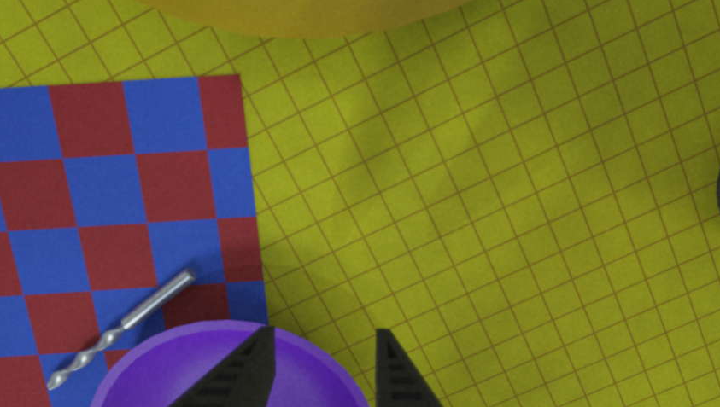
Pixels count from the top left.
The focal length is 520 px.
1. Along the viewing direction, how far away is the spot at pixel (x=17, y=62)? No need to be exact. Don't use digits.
fifteen centimetres
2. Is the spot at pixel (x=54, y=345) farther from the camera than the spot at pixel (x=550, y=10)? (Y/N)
Y
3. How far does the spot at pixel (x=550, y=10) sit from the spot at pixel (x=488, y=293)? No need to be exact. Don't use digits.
nine centimetres
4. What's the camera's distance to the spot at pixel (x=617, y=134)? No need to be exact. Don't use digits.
fifteen centimetres
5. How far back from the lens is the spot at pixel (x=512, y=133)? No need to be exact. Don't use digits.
fifteen centimetres
